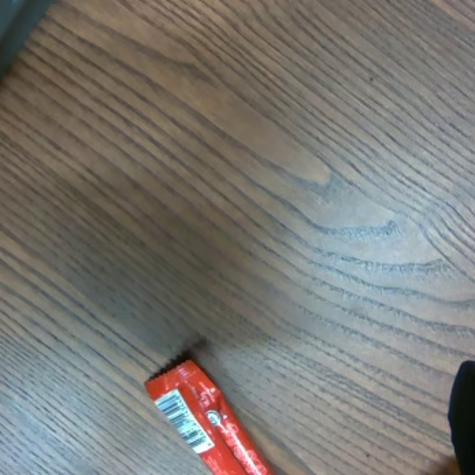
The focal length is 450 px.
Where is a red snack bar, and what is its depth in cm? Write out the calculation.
Pixel: (184, 392)
Edges: (189, 443), (230, 410)
Size in the image = √((230 - 189)² + (443 - 410)²) = 53 px
Physical size ≈ 2.7 cm
Distance from the camera = focal length × physical size / size in the image = 450 × 2.7 / 53 = 22.9 cm
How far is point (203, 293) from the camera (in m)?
0.220
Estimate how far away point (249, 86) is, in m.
0.211
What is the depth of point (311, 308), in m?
0.218
